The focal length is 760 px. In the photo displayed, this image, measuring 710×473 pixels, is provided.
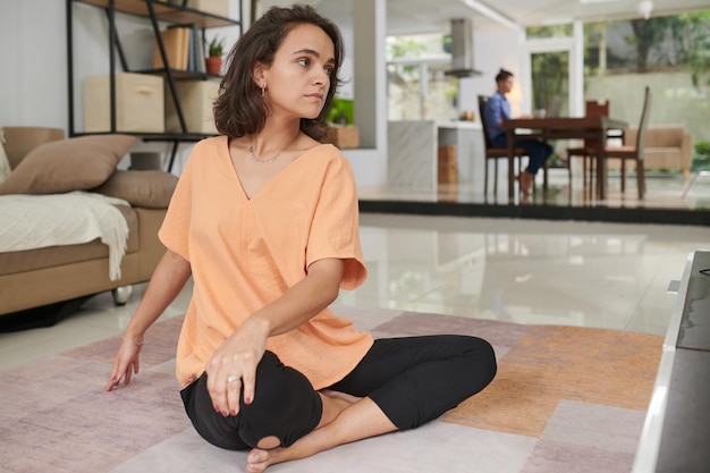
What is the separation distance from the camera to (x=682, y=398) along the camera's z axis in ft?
2.75

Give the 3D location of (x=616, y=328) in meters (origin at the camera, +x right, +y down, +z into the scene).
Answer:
(0.86, 0.30, 2.49)

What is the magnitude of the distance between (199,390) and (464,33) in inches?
422

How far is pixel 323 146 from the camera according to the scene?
1.39 meters

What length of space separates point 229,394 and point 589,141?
7492mm

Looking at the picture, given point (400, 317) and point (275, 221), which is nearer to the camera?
point (275, 221)

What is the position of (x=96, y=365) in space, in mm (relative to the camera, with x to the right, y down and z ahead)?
(-694, 348, 2043)

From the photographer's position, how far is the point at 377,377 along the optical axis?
5.08 feet

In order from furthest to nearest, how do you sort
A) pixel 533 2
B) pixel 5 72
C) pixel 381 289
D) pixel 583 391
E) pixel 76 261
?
1. pixel 533 2
2. pixel 5 72
3. pixel 381 289
4. pixel 76 261
5. pixel 583 391

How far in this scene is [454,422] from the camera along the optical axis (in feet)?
5.23

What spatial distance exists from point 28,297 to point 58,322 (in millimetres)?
218

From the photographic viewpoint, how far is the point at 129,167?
4.49 meters

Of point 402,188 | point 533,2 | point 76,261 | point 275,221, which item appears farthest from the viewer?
point 533,2

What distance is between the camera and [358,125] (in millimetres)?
8742

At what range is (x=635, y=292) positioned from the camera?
10.2ft

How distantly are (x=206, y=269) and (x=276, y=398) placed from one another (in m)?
0.32

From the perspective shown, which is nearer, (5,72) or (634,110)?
(5,72)

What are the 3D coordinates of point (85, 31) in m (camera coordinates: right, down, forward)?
(-1.57, -1.20, 4.43)

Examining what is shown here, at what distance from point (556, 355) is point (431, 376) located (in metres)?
0.76

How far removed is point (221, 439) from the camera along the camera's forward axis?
4.36 ft

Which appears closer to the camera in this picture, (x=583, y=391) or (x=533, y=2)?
(x=583, y=391)

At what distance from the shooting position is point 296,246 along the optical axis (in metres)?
1.34

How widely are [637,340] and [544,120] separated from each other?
467 cm
